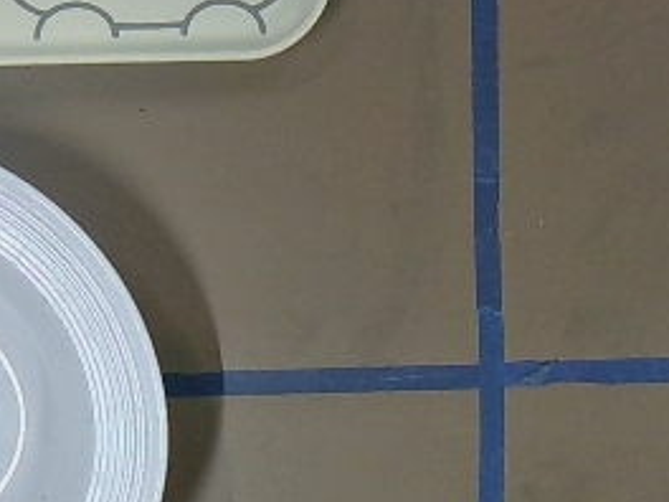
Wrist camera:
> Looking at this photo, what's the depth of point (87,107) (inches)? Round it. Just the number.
18
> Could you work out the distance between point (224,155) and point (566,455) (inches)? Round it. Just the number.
7
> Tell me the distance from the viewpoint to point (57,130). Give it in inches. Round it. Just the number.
18
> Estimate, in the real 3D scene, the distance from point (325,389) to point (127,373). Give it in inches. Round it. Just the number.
3
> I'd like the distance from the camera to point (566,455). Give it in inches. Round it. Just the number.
18
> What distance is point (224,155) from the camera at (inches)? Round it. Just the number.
18
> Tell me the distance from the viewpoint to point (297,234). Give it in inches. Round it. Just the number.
18
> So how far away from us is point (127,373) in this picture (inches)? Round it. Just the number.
17
